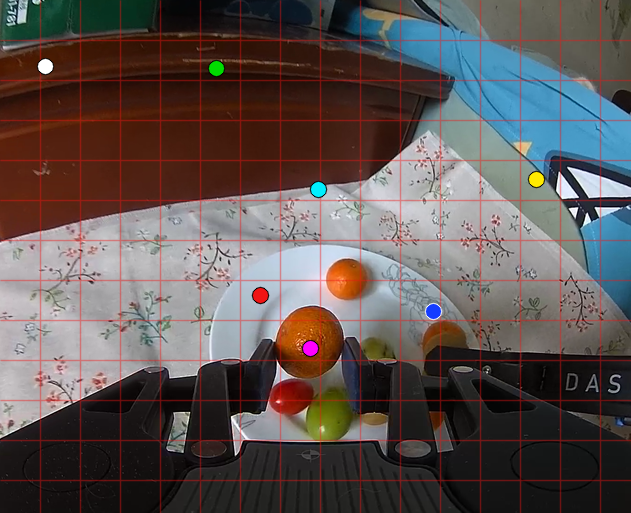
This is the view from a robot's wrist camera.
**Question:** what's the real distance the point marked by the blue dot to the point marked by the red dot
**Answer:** 14.5 centimeters

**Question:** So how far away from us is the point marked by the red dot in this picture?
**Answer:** 25.0 centimeters

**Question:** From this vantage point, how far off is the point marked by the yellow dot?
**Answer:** 28.0 centimeters

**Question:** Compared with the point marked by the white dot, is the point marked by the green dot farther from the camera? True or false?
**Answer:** True

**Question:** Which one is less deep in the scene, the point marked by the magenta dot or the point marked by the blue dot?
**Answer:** The point marked by the magenta dot

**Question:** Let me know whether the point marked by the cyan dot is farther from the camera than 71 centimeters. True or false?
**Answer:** False

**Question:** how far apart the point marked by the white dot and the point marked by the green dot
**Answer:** 12.4 centimeters

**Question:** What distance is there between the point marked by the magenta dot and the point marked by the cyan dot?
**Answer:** 25.5 centimeters

